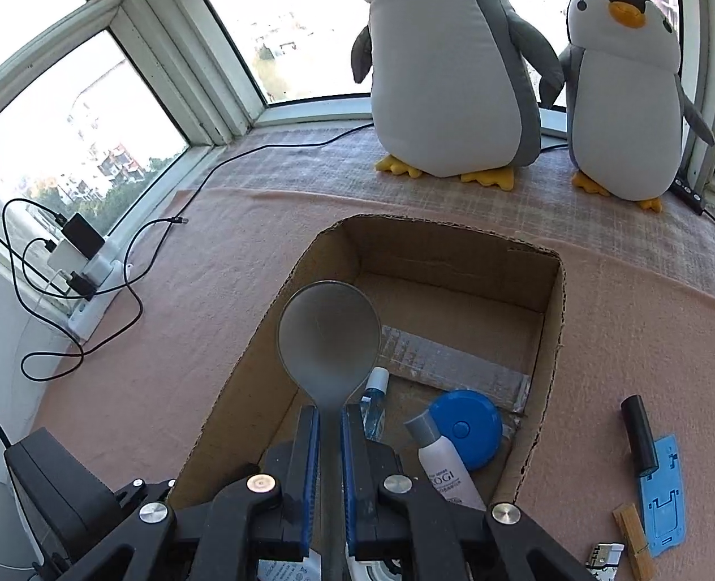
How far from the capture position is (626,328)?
203 mm

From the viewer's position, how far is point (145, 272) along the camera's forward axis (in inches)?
16.29

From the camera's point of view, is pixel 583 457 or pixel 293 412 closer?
pixel 583 457

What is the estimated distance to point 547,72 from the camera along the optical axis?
0.761ft

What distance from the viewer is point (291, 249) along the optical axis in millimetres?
345

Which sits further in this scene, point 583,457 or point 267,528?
point 583,457

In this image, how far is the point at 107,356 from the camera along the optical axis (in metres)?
0.346

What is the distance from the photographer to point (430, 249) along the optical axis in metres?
0.242

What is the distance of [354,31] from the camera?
0.387m

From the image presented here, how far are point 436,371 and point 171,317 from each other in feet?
0.934

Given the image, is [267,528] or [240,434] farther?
[240,434]

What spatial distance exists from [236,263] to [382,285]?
0.559 feet

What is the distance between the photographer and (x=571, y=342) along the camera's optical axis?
213 millimetres

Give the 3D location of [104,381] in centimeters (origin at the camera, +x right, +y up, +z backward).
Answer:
(-29.6, -10.0, -32.3)

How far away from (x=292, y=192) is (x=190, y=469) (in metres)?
0.320

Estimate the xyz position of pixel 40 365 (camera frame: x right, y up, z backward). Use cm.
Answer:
(-44.8, -9.4, -33.5)

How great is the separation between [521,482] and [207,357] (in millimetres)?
274

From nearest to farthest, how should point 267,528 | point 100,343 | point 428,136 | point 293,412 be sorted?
1. point 267,528
2. point 293,412
3. point 428,136
4. point 100,343

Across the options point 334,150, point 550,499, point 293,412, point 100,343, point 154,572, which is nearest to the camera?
point 154,572

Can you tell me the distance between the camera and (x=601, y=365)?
0.196m

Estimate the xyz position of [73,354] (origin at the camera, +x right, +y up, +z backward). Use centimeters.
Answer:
(-38.9, -7.8, -35.9)

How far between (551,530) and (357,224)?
0.803 ft

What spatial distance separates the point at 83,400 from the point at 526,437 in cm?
45.7
